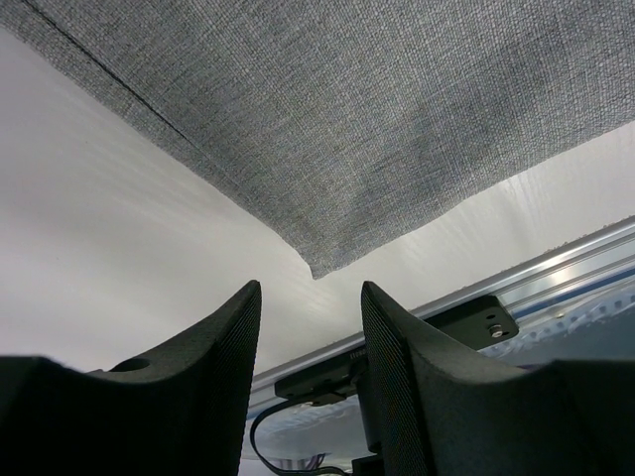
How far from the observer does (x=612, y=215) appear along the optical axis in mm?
213

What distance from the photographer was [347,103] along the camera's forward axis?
0.443 feet

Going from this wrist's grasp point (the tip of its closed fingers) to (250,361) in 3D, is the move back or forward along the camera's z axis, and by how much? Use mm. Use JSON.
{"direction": "back", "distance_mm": 32}

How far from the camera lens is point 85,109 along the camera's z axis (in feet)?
0.410

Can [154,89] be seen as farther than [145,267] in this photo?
No

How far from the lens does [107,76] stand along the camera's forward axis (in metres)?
0.118

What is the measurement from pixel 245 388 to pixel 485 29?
129 mm

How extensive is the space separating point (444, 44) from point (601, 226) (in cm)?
16.5

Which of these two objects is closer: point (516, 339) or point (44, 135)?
point (44, 135)

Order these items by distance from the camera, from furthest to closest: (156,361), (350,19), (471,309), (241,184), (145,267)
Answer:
(471,309), (145,267), (241,184), (350,19), (156,361)

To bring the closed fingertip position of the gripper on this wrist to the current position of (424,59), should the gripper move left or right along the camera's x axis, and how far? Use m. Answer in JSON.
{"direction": "right", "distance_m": 0.038}

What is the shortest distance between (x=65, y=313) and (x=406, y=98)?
0.209 m

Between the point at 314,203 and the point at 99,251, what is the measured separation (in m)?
0.102

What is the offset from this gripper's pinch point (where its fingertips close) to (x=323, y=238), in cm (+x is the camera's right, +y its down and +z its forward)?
(0.6, -1.9, 4.0)

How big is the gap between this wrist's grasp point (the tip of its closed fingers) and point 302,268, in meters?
0.062

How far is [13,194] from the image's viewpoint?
0.484 feet

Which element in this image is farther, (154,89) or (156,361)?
(154,89)

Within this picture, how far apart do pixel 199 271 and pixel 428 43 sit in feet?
0.482

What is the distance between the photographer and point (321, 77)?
0.415 ft

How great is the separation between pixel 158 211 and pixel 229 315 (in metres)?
0.082

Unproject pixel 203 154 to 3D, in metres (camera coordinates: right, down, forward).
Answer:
(-0.042, -0.032, 0.144)

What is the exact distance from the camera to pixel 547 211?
20.1 centimetres

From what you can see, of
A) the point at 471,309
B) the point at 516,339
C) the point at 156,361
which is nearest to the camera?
the point at 156,361

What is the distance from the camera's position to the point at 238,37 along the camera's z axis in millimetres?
113

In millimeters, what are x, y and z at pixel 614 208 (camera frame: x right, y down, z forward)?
(160, -17, 208)

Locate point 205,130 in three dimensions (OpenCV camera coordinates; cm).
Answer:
(-4.0, -3.9, 13.7)

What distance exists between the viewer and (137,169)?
146mm
